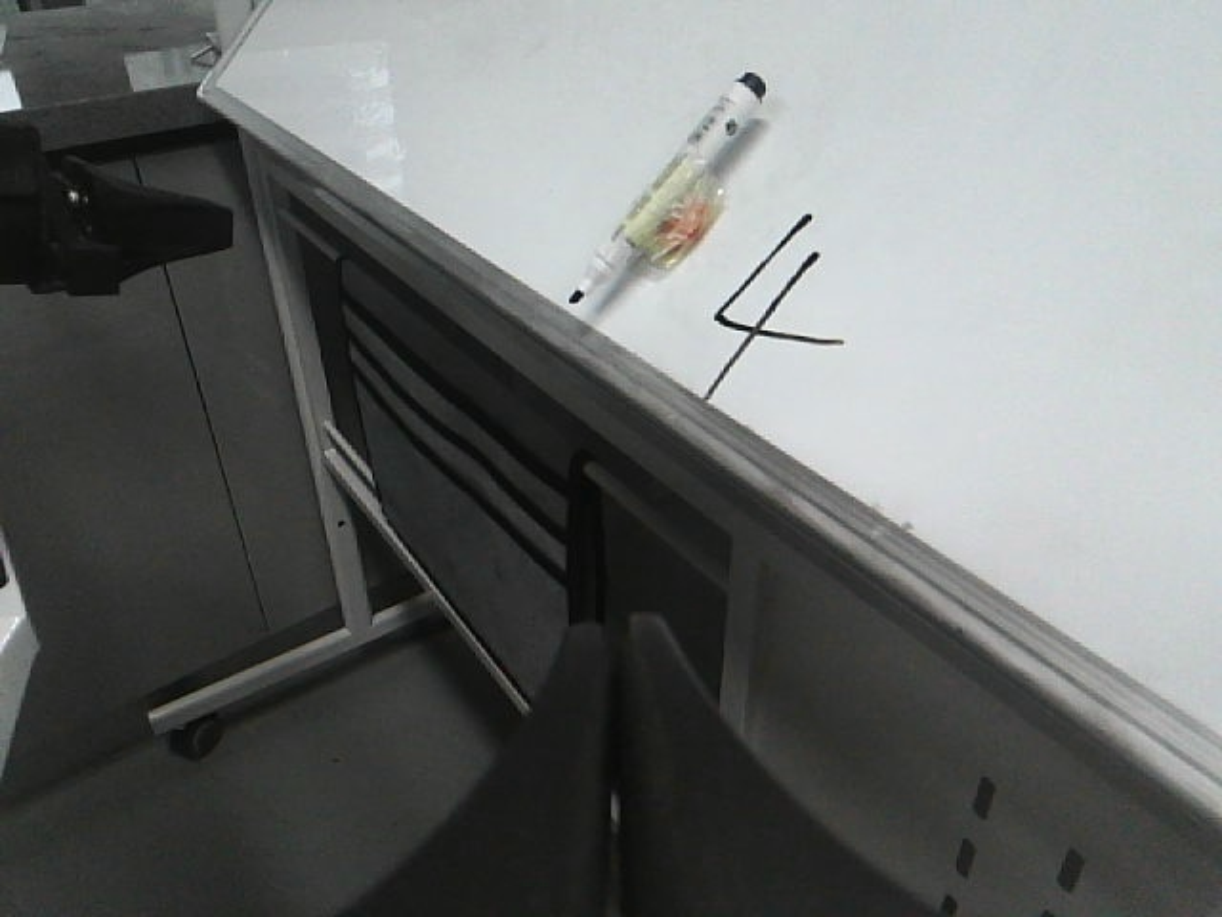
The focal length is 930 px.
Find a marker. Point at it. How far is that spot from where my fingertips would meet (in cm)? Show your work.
Where the fingertips would meet: pixel (624, 692), depth: about 11.7 cm
Marker: pixel (736, 106), depth: about 42.2 cm
Forward = object depth - fingertip depth = 42.2 - 11.7 = 30.5 cm
Right of the fingertips: about 5.2 cm
Down from the fingertips: about -18.1 cm
Total distance = sqrt(forward^2 + right^2 + down^2) = sqrt(30.5^2 + 5.2^2 + (-18.1)^2) = 35.8 cm
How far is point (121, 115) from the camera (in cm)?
89.2
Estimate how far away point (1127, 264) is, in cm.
31.3
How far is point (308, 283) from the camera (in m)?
1.04
